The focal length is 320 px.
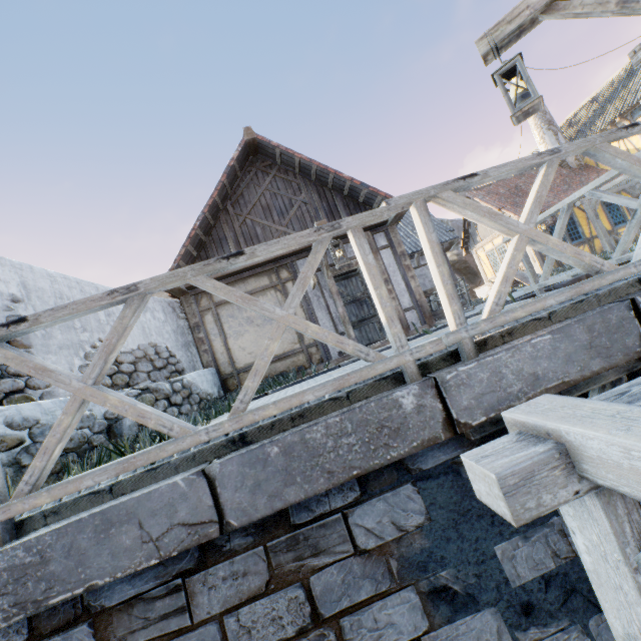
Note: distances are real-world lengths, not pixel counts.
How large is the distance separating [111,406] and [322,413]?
1.24m

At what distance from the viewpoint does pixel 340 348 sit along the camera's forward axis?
2.00 metres

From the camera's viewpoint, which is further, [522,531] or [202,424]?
[202,424]

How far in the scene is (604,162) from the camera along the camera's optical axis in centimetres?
240

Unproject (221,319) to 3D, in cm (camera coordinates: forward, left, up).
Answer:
(798, 246, 1)

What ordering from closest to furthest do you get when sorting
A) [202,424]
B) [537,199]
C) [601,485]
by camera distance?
[601,485] < [537,199] < [202,424]

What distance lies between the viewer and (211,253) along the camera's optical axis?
7.87 metres

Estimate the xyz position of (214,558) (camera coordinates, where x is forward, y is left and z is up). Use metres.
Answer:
(1.89, 0.62, -1.40)

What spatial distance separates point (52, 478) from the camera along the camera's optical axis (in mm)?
3217

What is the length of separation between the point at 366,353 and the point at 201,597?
5.56 feet

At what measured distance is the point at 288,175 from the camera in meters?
8.32

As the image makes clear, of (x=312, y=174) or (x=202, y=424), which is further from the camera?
(x=312, y=174)

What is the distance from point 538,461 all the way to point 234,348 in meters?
7.33

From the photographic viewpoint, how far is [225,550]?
6.25 ft

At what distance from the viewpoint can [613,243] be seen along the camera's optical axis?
1505 cm

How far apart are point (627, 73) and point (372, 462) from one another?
24.6 m

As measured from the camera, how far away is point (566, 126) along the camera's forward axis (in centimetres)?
1980

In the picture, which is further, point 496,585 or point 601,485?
point 496,585

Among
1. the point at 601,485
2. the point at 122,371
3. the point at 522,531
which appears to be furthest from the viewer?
the point at 122,371

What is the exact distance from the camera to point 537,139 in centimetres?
1845

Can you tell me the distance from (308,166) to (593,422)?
802 cm

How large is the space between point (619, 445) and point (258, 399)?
5425 millimetres

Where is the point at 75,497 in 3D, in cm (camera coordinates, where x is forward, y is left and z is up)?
(186, 142, -103)
